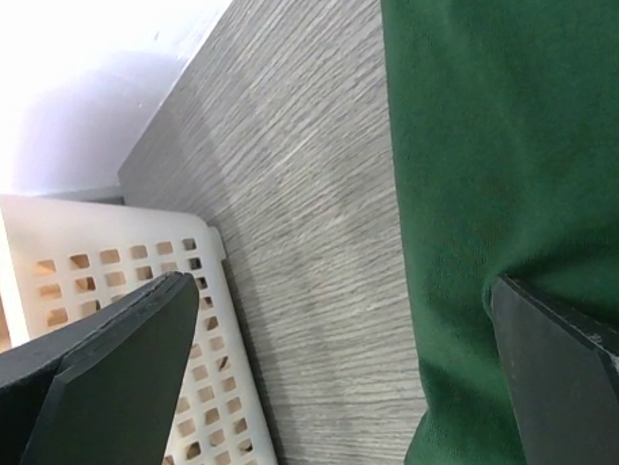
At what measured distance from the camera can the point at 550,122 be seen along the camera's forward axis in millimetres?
120

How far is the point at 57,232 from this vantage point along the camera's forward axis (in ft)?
0.781

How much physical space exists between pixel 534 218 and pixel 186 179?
0.787ft

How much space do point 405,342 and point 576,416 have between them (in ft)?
0.326

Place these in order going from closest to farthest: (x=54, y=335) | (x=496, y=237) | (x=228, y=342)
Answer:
(x=54, y=335)
(x=496, y=237)
(x=228, y=342)

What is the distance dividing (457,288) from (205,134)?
0.613 ft

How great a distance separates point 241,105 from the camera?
10.08 inches

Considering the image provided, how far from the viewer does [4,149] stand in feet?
1.130

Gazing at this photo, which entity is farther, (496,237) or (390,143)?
(390,143)

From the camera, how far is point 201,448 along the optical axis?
251 mm

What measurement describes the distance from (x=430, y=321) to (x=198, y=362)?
139 millimetres

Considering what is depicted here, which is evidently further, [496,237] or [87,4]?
[87,4]

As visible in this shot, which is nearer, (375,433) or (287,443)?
(375,433)

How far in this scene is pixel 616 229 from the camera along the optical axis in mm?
112

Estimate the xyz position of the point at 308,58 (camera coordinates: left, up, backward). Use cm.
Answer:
(0.0, 6.8, -20.7)

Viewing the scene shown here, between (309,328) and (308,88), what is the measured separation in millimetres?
106

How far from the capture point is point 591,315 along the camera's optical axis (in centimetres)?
12.2

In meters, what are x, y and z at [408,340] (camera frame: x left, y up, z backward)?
(-0.036, -0.039, -0.190)

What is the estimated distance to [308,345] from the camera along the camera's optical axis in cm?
24.7

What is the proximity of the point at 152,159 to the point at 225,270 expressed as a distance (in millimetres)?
113

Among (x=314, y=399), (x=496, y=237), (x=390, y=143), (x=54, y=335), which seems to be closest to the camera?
(x=54, y=335)

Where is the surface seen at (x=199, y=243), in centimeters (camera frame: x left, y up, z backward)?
(5.7, -0.6, -28.6)

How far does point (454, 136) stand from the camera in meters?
0.146
